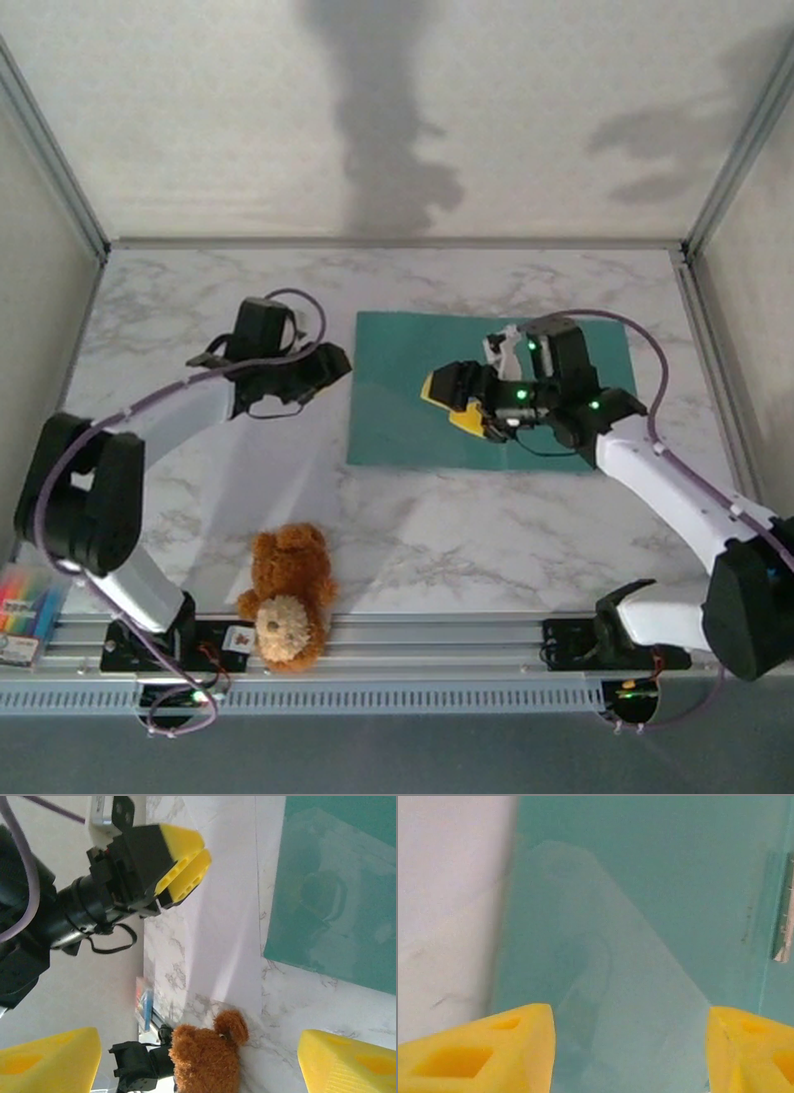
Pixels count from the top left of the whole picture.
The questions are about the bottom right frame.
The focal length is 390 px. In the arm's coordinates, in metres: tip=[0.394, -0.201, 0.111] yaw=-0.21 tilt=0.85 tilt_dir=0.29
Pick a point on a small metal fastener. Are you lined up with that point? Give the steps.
Small metal fastener: at (789, 911)
Going straight down, the gripper lands at: (468, 947)
Offset right in the picture ≈ 0.286 m
Offset up in the picture ≈ -0.016 m (as if seen from straight overhead; perspective puts the point's pixel above the landing spot)
Picture right, in the arm's axes = (cos(yaw), sin(yaw)) = (cos(-0.21), sin(-0.21)) = (0.978, -0.208)
Picture up, in the arm's axes = (-sin(yaw), cos(yaw)) = (0.208, 0.978)
Move = offset right × picture right + offset up × picture up = 0.286 × (0.978, -0.208) + (-0.016) × (0.208, 0.978) = (0.276, -0.075) m
Goal = tip + move = (0.394, -0.201) + (0.276, -0.075) = (0.670, -0.276) m
Length of the move = √(0.276² + (-0.075)²) = 0.286 m
Lined up (within 0.02 m)? 0.286 ≥ 0.02, so no
